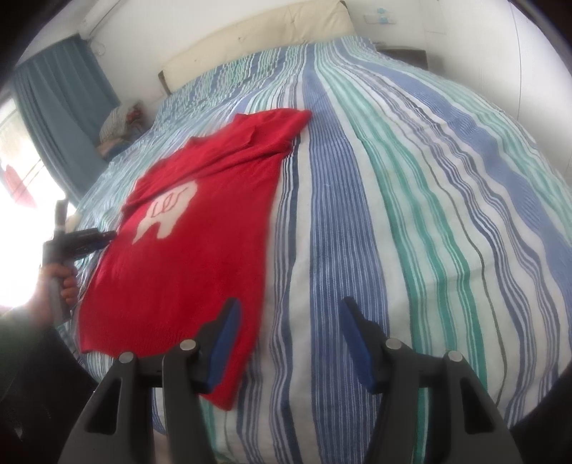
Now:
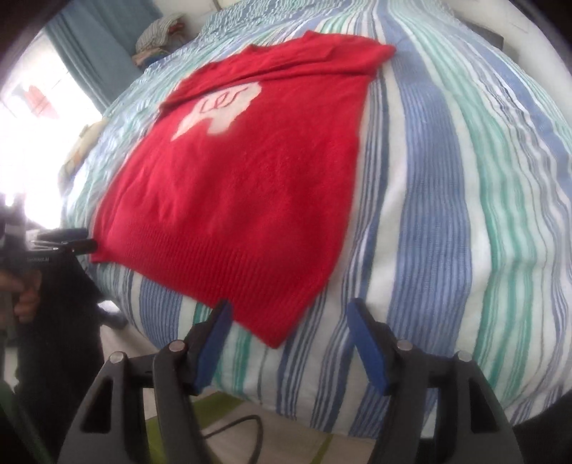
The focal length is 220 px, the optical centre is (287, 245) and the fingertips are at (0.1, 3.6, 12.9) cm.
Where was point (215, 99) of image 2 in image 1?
[162, 202]
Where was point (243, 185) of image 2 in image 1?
[186, 280]
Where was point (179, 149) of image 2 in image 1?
[138, 253]
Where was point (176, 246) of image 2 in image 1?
[143, 335]
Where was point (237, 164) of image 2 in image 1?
[180, 264]
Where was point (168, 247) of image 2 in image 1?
[138, 336]
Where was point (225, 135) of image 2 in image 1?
[170, 237]
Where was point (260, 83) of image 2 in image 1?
[196, 181]
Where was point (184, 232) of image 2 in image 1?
[148, 323]
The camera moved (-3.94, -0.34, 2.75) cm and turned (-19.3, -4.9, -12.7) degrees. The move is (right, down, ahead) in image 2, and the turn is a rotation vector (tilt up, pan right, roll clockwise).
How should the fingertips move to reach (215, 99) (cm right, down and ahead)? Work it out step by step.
In image 1: (162, 202)
Lens distortion: too large to triangulate
Depth ≈ 23.1 cm
Right of the camera ≈ -9.5 cm
Down from the camera ≈ -19.2 cm
From the fingertips = (right, down, depth) - fingertips = (-9.5, -19.2, 23.1) - (0.1, 3.6, 12.9) = (-9.6, -22.8, 10.2) cm
Between the fingers? no
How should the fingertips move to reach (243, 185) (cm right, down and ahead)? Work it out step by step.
In image 1: (186, 280)
Lens distortion: too large to triangulate
Depth ≈ 15.2 cm
Right of the camera ≈ -3.2 cm
Down from the camera ≈ -4.3 cm
From the fingertips = (right, down, depth) - fingertips = (-3.2, -4.3, 15.2) - (0.1, 3.6, 12.9) = (-3.3, -7.9, 2.3) cm
Between the fingers? no
